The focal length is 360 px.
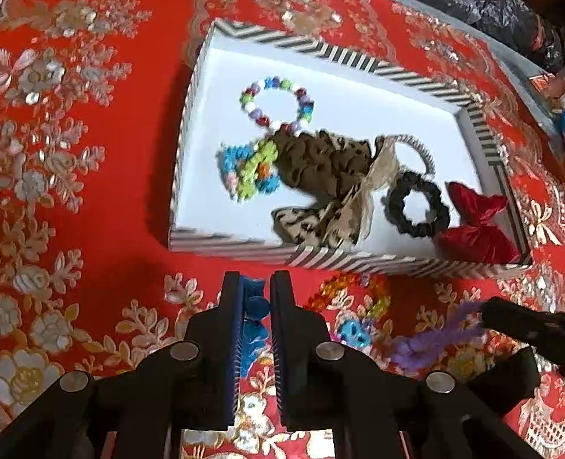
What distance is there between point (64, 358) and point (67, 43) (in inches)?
11.60

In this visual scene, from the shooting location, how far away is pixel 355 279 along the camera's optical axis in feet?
0.856

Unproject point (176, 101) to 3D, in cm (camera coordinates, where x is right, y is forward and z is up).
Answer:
(-9.1, 28.4, 10.9)

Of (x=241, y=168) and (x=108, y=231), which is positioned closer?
(x=108, y=231)

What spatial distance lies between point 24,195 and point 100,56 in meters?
0.161

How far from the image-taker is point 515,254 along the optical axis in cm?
28.2

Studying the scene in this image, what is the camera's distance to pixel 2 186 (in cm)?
20.3

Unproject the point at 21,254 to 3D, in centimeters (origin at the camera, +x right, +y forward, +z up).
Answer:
(-17.1, 19.1, -2.1)

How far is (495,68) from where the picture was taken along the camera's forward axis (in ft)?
1.801

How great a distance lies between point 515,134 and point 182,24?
0.493 meters

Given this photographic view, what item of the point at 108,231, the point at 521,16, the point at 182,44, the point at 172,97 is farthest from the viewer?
the point at 521,16

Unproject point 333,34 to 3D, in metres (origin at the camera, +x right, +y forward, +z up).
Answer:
(0.069, 0.408, 0.248)

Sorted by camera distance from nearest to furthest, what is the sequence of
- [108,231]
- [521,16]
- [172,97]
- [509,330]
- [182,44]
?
1. [509,330]
2. [108,231]
3. [172,97]
4. [182,44]
5. [521,16]

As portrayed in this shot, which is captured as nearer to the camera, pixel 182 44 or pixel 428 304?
pixel 428 304

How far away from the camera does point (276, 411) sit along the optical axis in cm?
20.4

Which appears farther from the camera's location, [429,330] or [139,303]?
[429,330]

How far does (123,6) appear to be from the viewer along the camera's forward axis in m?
0.323

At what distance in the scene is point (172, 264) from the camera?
225 millimetres

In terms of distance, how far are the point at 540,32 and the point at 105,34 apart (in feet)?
3.725

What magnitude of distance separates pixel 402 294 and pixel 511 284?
15.0 centimetres

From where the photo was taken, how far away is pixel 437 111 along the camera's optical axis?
1.290 ft

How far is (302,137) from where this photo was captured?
27.9 cm

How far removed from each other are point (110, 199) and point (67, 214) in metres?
0.033
